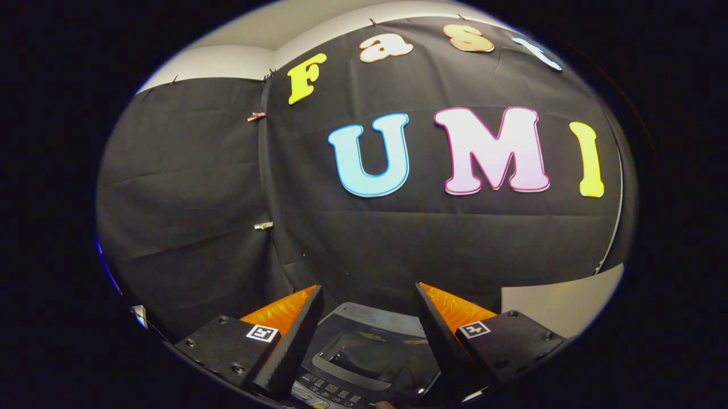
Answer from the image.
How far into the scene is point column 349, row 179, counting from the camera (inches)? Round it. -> 28 in
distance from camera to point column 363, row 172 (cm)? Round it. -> 67 cm
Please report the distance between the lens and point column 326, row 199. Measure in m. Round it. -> 0.79 m
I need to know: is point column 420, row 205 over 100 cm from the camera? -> No
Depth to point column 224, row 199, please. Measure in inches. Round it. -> 30 in
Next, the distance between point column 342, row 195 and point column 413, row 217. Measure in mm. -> 306 mm
